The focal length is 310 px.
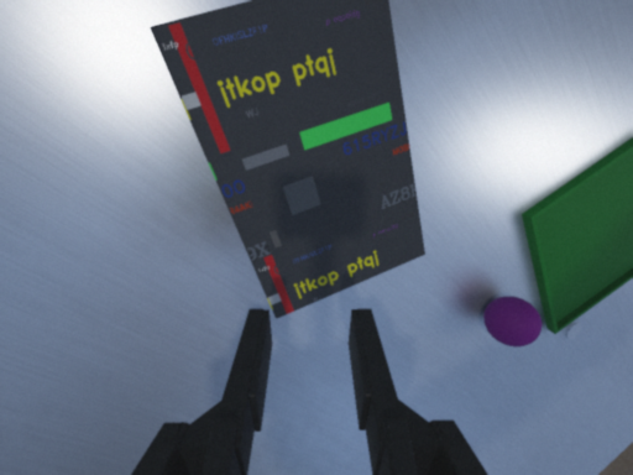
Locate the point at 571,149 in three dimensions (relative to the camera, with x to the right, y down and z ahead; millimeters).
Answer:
(230, -80, 276)

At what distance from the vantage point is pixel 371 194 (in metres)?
0.216

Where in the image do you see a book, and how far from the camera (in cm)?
[302,137], 18.9 cm

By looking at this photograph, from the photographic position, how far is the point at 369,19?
0.176 metres

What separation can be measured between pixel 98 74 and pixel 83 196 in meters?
0.067

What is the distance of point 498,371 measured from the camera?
36.4cm

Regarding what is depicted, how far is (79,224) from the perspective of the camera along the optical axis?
7.21 inches

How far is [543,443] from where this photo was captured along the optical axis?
0.465 meters

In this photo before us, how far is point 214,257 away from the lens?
214 mm

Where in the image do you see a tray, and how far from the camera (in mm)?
[584, 238], 320 mm

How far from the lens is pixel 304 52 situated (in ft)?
0.566

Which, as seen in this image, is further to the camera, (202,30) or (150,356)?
(150,356)

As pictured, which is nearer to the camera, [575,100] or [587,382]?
[575,100]

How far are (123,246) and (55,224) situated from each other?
3.6 centimetres

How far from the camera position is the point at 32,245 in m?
0.180

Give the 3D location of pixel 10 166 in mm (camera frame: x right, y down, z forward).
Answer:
(-164, -38, 164)

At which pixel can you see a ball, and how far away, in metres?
[512, 320], 0.278 metres

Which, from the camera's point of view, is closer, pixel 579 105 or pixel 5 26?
pixel 5 26

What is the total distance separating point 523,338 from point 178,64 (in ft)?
1.106

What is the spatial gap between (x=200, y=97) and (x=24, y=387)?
22.7 cm
